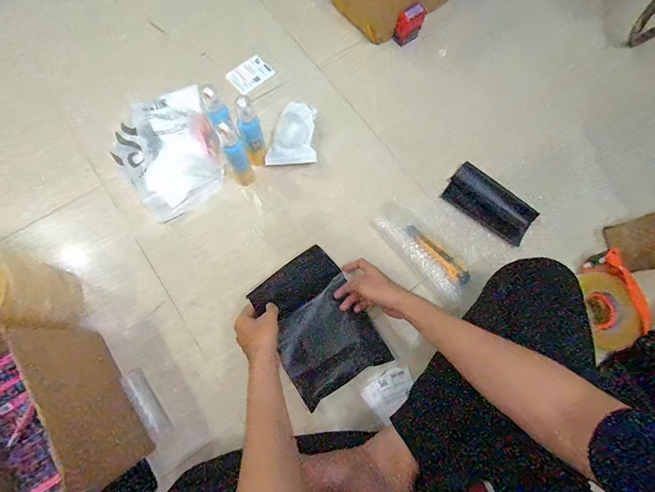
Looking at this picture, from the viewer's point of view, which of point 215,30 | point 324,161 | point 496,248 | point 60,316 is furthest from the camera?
point 215,30

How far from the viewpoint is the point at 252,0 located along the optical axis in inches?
37.99

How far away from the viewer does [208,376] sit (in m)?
0.664

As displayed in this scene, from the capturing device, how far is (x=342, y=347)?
0.686 m

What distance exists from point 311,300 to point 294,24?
0.751 m

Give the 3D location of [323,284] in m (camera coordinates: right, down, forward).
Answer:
(-0.008, 0.078, 0.713)

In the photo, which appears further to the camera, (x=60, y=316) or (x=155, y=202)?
(x=155, y=202)

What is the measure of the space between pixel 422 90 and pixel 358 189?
1.136 feet

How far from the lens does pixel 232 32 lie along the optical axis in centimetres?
95.4

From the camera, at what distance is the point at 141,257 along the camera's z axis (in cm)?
73.5

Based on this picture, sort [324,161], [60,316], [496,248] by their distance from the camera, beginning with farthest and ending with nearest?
[324,161] > [496,248] > [60,316]

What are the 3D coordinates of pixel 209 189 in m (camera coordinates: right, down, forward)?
(-0.264, -0.126, 0.779)

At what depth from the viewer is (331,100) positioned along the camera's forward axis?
2.873ft

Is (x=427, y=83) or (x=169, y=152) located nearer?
(x=169, y=152)

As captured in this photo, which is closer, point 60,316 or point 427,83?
point 60,316

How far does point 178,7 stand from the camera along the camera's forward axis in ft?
3.187

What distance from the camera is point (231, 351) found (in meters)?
0.697

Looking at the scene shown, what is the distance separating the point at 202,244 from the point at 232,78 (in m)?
0.433

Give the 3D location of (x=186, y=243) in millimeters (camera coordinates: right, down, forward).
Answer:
(-308, -5, 755)

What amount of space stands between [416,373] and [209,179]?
59.8 cm

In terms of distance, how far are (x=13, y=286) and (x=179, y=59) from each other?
70.1 cm

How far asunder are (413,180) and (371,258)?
22.4 centimetres

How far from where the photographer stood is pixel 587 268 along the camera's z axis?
2.383ft
